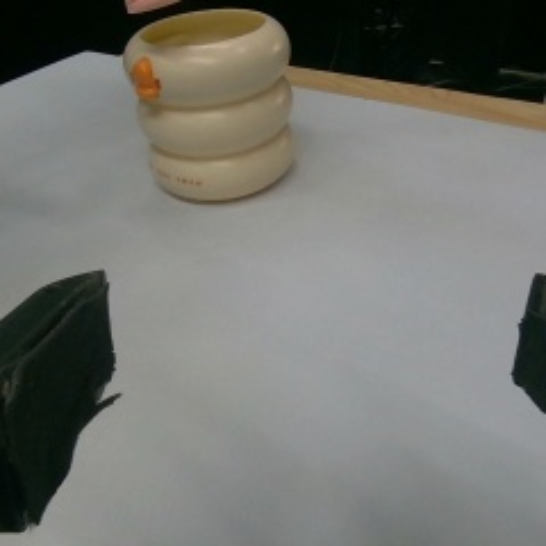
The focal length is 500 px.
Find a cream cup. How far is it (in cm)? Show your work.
Location: (208, 55)
Opposite edges: (128, 74), (287, 42)
Apparent size = sqrt((287 - 128)^2 + (74 - 42)^2) = 162 px
Physical size ≈ 9.3 cm
Depth = focal length * physical size / apparent size = 500 * 9.3 / 162 = 28.7 cm
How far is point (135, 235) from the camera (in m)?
0.308
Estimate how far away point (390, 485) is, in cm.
17.6
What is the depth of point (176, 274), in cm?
27.7
